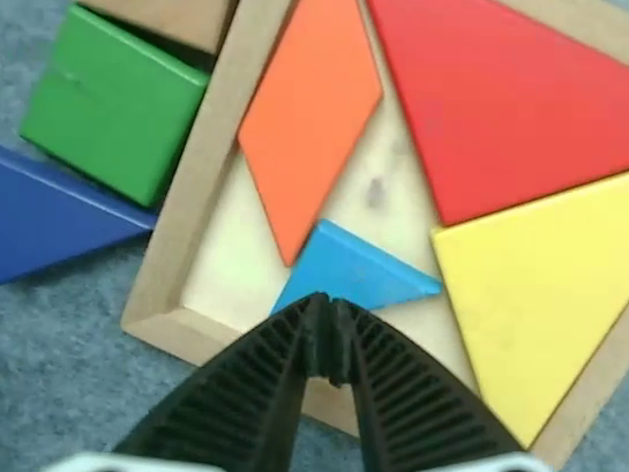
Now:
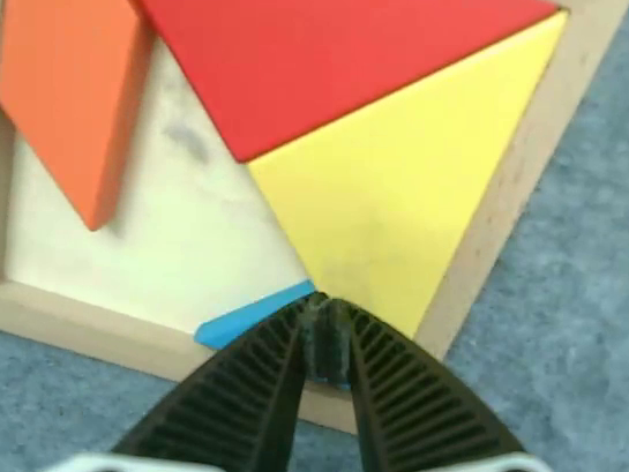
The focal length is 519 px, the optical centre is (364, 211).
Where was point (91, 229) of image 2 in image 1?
[286, 265]
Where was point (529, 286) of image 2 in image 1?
out of view
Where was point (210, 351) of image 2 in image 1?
hidden
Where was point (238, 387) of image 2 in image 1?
on the gripper
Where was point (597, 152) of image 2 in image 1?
out of view
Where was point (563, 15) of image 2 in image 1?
out of view
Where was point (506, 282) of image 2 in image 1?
out of view
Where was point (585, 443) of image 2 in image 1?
out of view
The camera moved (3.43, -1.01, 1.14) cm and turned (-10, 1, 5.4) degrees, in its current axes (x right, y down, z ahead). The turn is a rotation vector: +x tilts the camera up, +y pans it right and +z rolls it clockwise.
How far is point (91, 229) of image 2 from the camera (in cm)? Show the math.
In image 1: (286, 265)
Lens distortion: small
Without the rotation = (286, 265) rotated by (10, -1, -5.4) degrees = (278, 182)
Disparity in x = 278 − 91 = 187 px
Pixels from centre = 278 − 364 = -86 px
Depth = (focal length × move right − pixels from centre × move ahead) / disparity = (519 × 3.43 − (-86) × 1.14) / 187 = (1780.17 − (-98.04)) / 187 = 1878.21 / 187 = 10.0 cm
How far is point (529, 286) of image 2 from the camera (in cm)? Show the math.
In image 1: out of view, so can't triangulate
Estimated depth ≈ 11.5 cm
